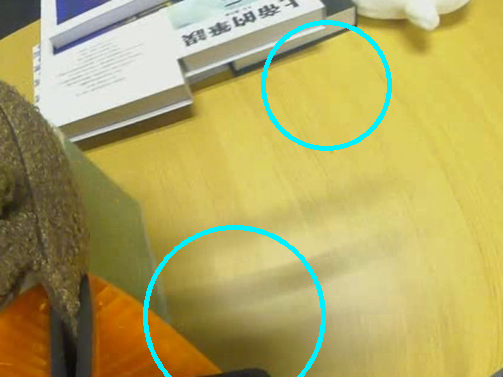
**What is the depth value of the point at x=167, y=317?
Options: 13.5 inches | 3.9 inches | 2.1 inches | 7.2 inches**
13.5 inches

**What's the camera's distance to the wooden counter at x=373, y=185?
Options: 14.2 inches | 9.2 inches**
14.2 inches

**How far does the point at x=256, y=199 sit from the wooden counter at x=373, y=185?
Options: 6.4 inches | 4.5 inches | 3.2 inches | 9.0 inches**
4.5 inches

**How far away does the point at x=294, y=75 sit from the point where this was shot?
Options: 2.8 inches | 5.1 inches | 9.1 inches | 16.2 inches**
16.2 inches

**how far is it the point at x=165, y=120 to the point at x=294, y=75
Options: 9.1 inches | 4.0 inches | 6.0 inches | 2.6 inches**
6.0 inches

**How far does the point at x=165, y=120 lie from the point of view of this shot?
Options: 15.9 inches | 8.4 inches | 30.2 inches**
15.9 inches

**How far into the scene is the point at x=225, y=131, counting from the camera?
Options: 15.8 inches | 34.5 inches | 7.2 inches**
15.8 inches

